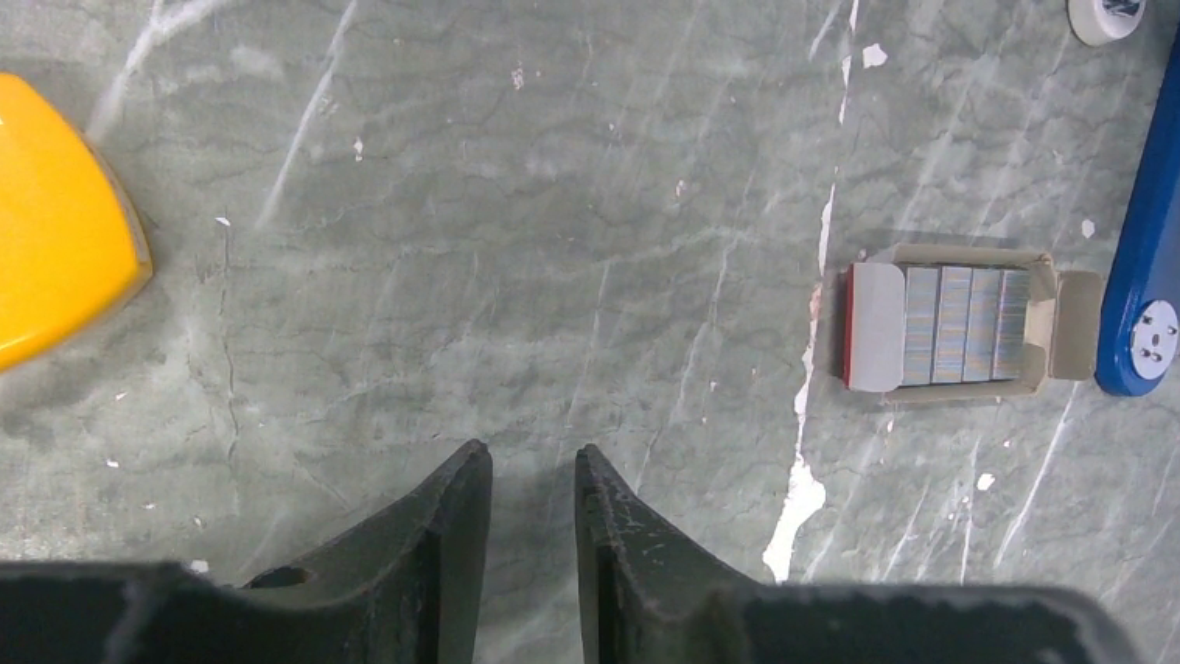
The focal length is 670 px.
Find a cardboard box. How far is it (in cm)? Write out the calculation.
Position in the image: (1061, 333)
Edge pixels: (969, 397), (977, 248)
Apparent span = √((977 - 969)² + (397 - 248)²) = 149 px
True span ≈ 4.6 cm
Depth = focal length × true span / apparent span = 670 × 4.6 / 149 = 20.7 cm
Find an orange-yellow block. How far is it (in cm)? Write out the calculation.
Position in the image: (22, 237)
Edge pixels: (26, 83), (26, 358)
Apparent span = 358 - 83 = 275 px
True span ≈ 4.2 cm
Depth = focal length × true span / apparent span = 670 × 4.2 / 275 = 10.2 cm
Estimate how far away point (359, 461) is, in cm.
14.3
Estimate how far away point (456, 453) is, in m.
0.137
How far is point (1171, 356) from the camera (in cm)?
24.0
